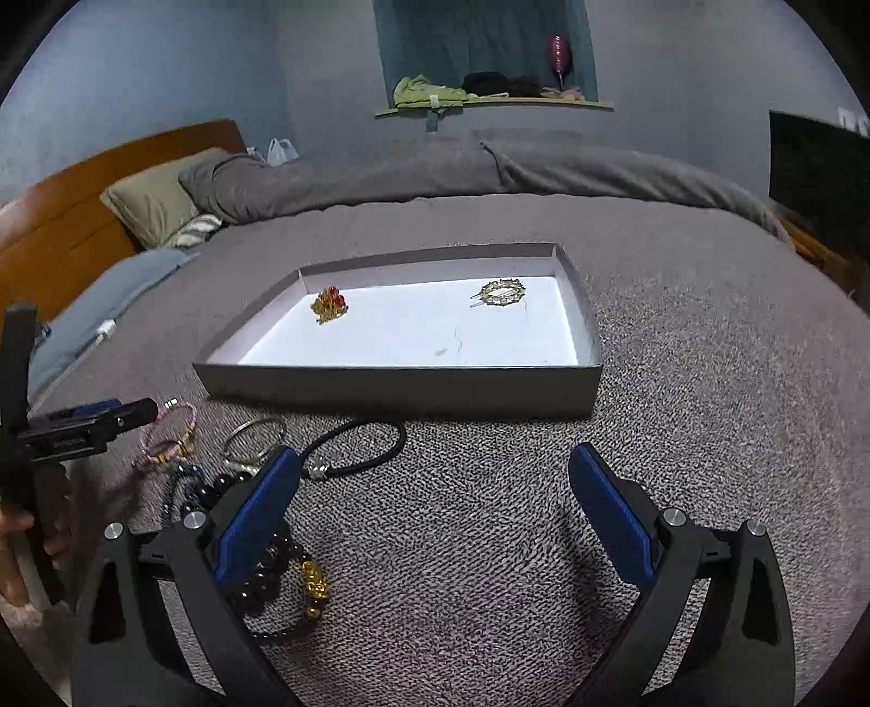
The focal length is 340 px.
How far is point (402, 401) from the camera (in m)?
0.188
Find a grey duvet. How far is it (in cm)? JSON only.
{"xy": [476, 588], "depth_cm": 10.9}
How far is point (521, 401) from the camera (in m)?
0.172
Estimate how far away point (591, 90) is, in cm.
151.8
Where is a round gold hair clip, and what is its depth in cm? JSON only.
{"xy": [499, 293], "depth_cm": 29.9}
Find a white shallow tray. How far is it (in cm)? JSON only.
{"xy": [415, 347], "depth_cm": 25.4}
